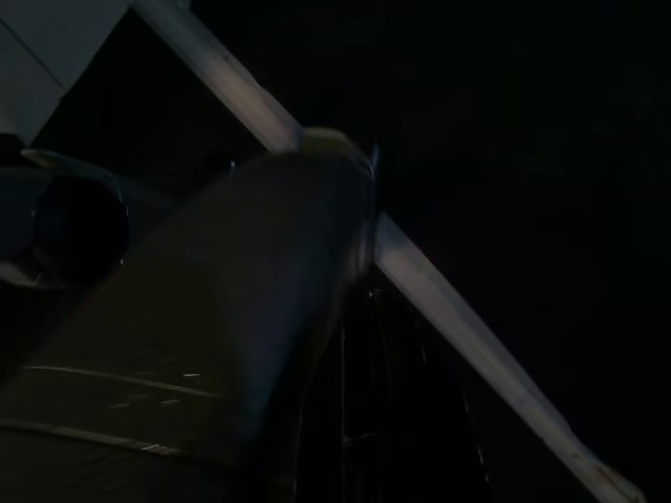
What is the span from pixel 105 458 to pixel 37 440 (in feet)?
0.043

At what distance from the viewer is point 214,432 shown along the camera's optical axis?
0.076 meters

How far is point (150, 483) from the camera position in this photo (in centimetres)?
7.0

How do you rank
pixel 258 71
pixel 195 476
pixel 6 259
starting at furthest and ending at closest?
pixel 258 71, pixel 6 259, pixel 195 476

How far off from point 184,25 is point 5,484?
68.6cm

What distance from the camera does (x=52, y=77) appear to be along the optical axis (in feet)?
2.149

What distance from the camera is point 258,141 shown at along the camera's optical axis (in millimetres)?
664

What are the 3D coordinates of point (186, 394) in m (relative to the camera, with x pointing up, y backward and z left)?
(-0.029, -0.080, 0.029)

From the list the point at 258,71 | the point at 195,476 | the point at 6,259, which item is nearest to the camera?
the point at 195,476

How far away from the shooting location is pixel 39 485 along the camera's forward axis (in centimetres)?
6.8

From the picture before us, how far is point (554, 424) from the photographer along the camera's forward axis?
0.707m

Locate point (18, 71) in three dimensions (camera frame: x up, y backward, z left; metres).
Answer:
(0.267, -0.657, 0.495)

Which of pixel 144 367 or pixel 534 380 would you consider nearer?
pixel 144 367

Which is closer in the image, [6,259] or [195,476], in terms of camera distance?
[195,476]

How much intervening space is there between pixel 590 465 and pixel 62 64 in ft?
3.555

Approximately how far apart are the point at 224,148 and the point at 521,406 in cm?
63.1

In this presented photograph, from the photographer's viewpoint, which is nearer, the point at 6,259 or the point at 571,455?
the point at 6,259

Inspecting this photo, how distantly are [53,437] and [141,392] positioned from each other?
0.015 metres

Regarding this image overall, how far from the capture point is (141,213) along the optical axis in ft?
1.015

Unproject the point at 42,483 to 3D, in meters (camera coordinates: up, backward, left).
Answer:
(-0.039, -0.068, 0.048)

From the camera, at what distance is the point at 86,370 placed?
8.4 cm

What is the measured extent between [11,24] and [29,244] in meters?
0.579

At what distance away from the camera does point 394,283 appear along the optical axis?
672 mm
